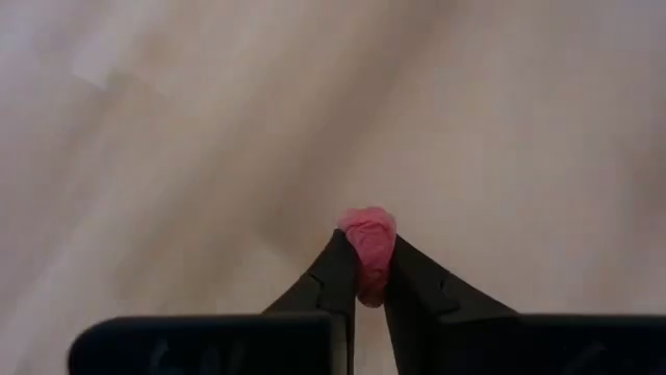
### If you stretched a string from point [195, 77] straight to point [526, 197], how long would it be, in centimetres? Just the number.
15.7

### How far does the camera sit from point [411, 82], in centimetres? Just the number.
15.3

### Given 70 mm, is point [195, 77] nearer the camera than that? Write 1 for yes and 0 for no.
0

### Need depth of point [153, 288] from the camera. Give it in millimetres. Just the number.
139

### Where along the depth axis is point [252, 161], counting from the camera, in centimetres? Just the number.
14.7

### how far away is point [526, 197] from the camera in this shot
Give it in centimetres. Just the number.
14.6

